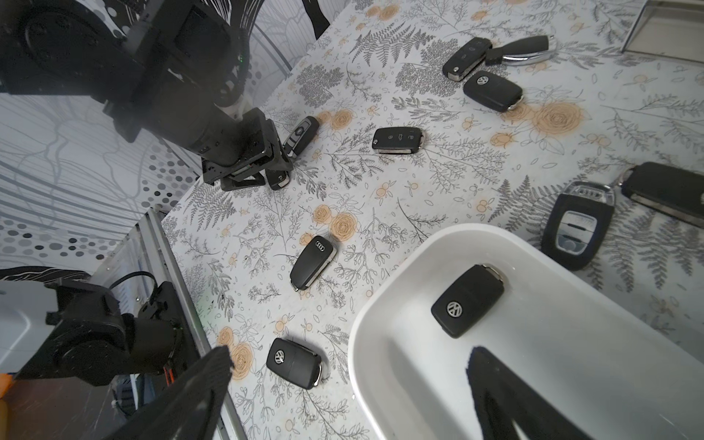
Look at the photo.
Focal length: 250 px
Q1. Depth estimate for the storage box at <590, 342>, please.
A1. ~7.3 in

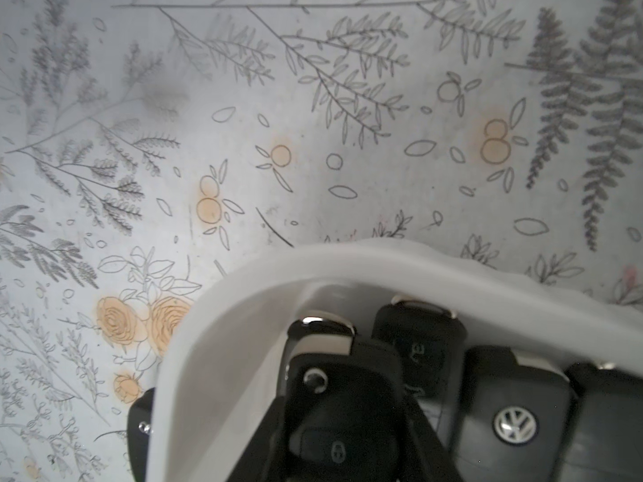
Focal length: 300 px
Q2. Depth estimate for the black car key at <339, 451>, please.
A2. ~3.1 in

